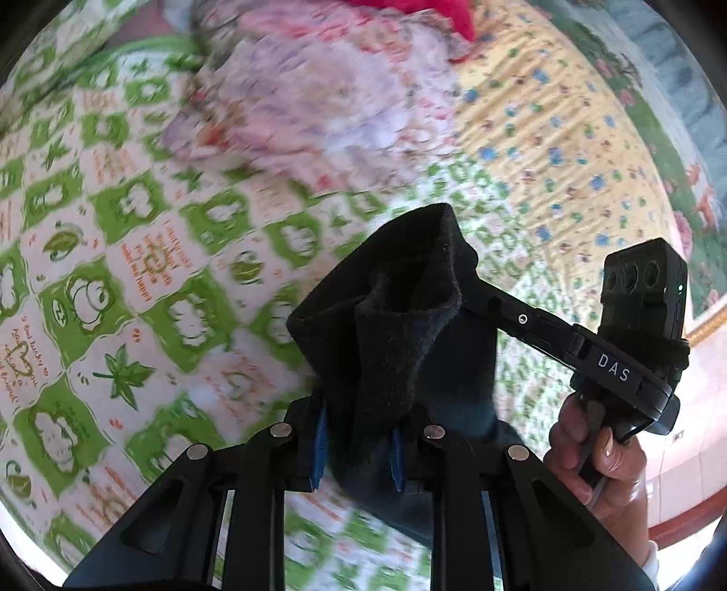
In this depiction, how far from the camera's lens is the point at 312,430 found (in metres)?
0.079

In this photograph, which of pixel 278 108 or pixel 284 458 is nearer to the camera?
pixel 284 458

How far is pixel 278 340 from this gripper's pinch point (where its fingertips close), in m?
0.052

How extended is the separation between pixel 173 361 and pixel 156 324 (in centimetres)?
1.9

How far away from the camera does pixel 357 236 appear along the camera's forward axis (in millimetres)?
234

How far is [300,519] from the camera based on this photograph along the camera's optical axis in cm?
11.4

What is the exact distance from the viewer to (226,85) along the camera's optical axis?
0.537 feet

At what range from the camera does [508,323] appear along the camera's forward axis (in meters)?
0.177

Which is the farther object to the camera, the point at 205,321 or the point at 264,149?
the point at 264,149

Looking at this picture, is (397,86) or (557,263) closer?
(397,86)

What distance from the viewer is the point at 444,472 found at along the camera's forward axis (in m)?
0.061

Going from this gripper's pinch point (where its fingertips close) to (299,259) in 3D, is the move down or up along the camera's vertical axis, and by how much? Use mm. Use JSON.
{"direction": "up", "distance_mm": 65}

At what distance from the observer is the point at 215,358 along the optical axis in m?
0.124

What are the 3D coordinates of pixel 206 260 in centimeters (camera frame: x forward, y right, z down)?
(13.7, -8.4, -2.4)

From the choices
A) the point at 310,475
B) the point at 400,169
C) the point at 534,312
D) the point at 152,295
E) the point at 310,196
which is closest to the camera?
the point at 310,475

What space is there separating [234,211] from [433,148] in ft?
1.145

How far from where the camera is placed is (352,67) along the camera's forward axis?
0.214 m

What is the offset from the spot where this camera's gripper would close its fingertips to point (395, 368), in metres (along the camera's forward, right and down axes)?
(-0.047, 0.012, -0.015)

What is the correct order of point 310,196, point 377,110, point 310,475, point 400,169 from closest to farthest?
point 310,475
point 310,196
point 377,110
point 400,169

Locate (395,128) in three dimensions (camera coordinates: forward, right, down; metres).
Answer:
(0.307, 0.049, -0.225)

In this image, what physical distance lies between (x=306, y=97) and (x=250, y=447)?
9.84 inches

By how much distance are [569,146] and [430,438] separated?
0.584m

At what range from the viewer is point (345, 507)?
0.132 meters

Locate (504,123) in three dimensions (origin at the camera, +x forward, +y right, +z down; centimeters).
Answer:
(39.2, 27.5, -33.8)

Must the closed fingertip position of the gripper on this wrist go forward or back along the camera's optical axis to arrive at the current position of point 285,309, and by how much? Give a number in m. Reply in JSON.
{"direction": "forward", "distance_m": 0.033}

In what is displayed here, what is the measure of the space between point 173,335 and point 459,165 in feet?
1.600

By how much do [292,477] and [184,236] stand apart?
0.439 ft
